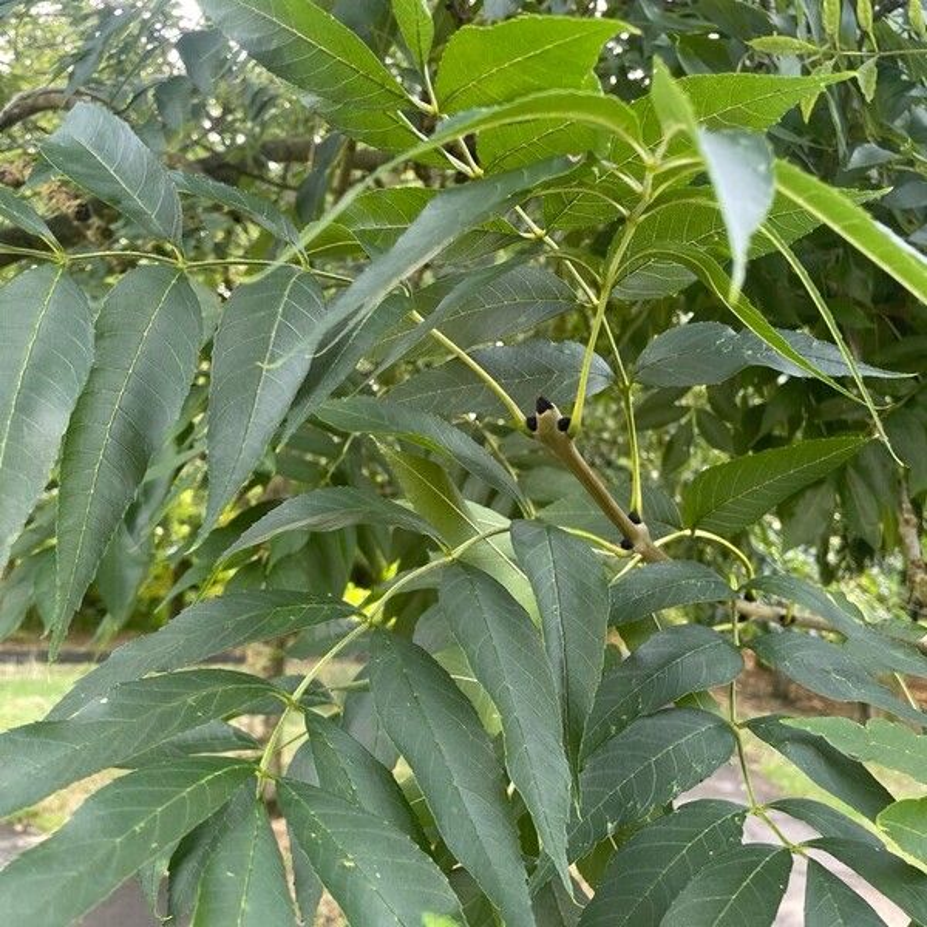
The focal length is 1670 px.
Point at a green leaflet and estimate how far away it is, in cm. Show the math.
Position in the image: (122, 421)
Edges: (53, 648), (169, 268)
Apparent size = sqrt((169 - 53)^2 + (648 - 268)^2) = 397 px
Actual size ≈ 10.5 cm
Distance from the camera = focal length * actual size / apparent size = 1670 * 10.5 / 397 = 44.2 cm
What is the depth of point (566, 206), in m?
0.464
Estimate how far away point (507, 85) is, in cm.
41.0
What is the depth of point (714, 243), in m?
0.466
